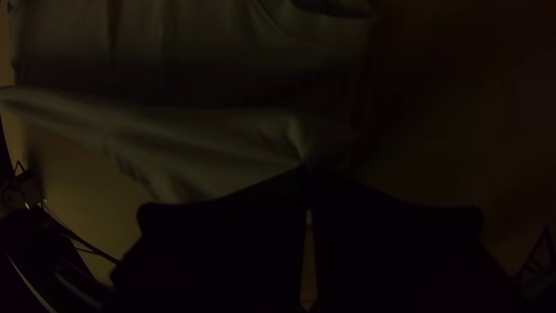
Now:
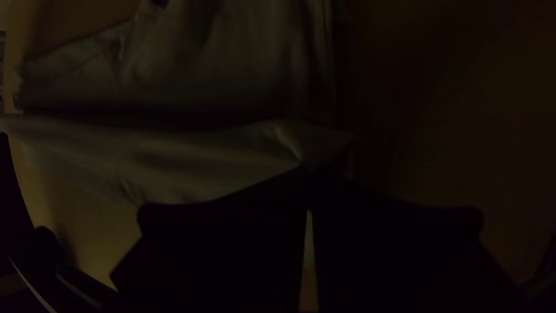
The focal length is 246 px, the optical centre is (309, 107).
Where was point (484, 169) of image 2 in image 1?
[499, 8]
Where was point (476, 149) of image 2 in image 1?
out of view
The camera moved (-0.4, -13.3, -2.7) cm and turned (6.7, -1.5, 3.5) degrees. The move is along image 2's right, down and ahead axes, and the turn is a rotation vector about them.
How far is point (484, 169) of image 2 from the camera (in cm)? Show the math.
In image 1: (499, 8)
Lens distortion: too large to triangulate
Depth by eye ≈ 18.0 cm
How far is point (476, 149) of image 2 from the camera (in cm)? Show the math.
In image 1: out of view, so can't triangulate
Depth by eye ≈ 17.9 cm
